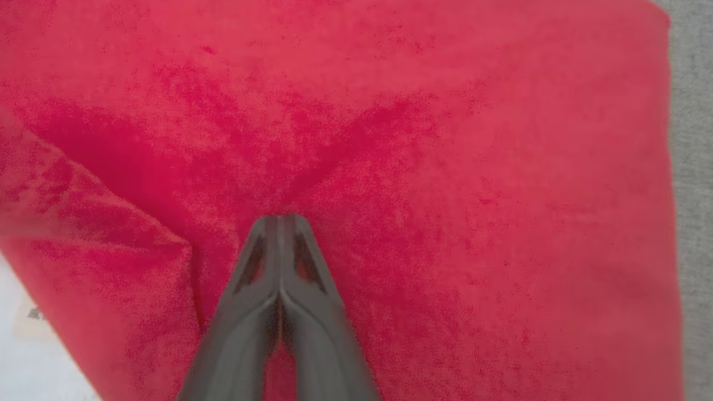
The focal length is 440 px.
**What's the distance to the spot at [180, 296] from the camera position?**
10.3 centimetres

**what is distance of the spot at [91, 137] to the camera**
11.0 centimetres

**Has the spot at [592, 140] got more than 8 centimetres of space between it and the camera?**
yep

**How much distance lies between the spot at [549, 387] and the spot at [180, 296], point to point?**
9.6 centimetres

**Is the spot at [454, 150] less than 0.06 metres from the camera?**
nope

